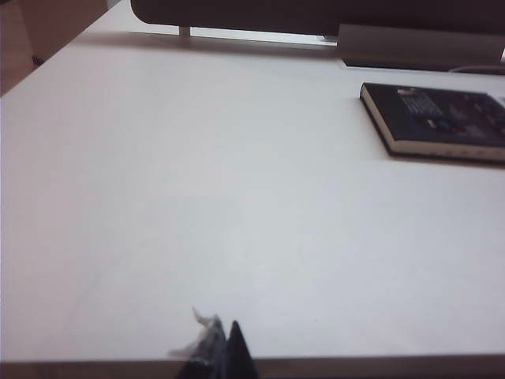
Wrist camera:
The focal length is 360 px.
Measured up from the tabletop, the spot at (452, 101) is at 2.4 centimetres.
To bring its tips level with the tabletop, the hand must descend 12.2 centimetres.
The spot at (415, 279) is 0.0 centimetres above the tabletop.
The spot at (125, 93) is 0.0 centimetres above the tabletop.
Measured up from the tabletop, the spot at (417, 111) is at 2.4 centimetres.
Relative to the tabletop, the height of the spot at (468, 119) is 2.4 centimetres.
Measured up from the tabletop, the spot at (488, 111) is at 2.4 centimetres.
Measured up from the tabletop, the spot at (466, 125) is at 2.3 centimetres.
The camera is 21.1 centimetres above the tabletop.
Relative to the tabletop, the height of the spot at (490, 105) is 2.4 centimetres.
